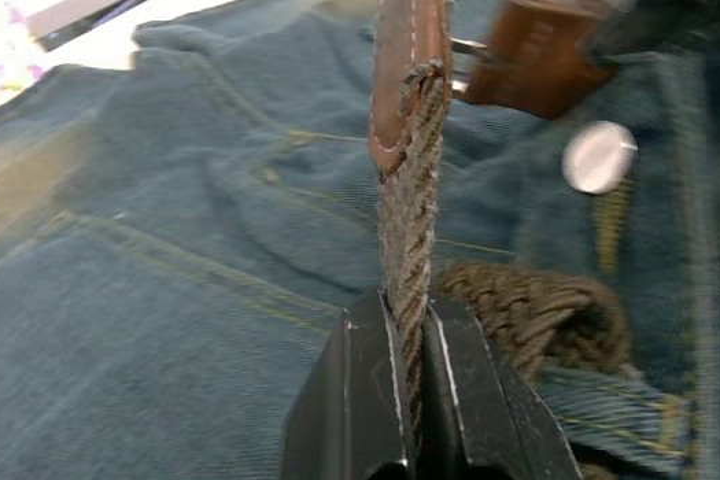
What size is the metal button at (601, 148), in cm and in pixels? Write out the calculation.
True size: about 2.0 cm
Edge pixels: (581, 191), (614, 123)
Size in pixels = sqrt((614 - 581)^2 + (191 - 123)^2) = 76 px
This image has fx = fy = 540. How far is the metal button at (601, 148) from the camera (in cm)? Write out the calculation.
Distance = focal length * true size / size in pixels = 540 * 2.0 / 76 = 14.2 cm
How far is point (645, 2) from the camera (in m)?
0.12
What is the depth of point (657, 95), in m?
0.14
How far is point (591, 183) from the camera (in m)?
0.14
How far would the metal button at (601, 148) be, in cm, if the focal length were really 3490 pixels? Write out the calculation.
Distance = focal length * true size / size in pixels = 3490 * 2.0 / 76 = 91.8 cm
